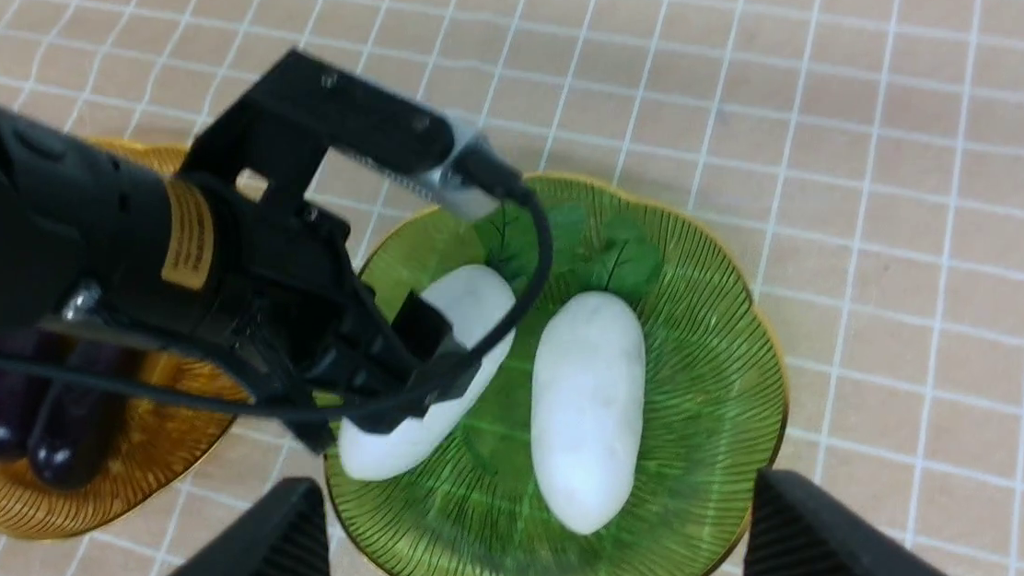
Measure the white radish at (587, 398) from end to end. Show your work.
True size ≈ 12.8 cm
Edges: (583, 535), (591, 291)
Size in pixels = √((591 − 583)² + (535 − 291)²) = 244 px
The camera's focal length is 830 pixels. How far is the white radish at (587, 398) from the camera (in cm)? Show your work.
Distance from the camera = focal length × true size ÷ size in pixels = 830 × 12.8 ÷ 244 = 43.5 cm
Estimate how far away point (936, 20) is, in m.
0.536
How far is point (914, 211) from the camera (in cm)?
49.3
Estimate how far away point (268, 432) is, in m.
0.496
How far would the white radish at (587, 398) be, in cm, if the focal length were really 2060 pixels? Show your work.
Distance from the camera = focal length × true size ÷ size in pixels = 2060 × 12.8 ÷ 244 = 108.1 cm
